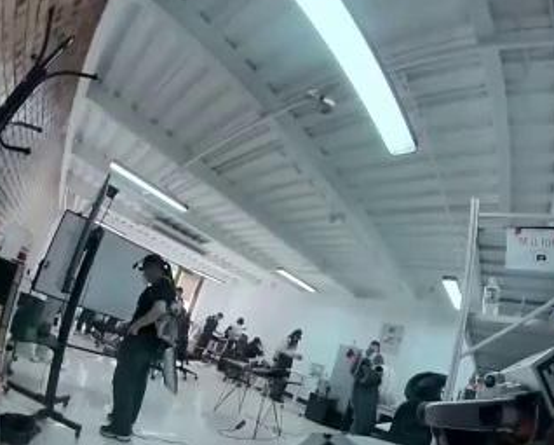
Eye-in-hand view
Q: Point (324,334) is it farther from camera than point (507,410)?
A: Yes
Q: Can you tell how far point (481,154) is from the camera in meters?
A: Roughly 1.79 m
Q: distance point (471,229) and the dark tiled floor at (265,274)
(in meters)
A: No dark tiled floor in view
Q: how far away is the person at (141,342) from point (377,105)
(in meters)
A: Roughly 2.33 m
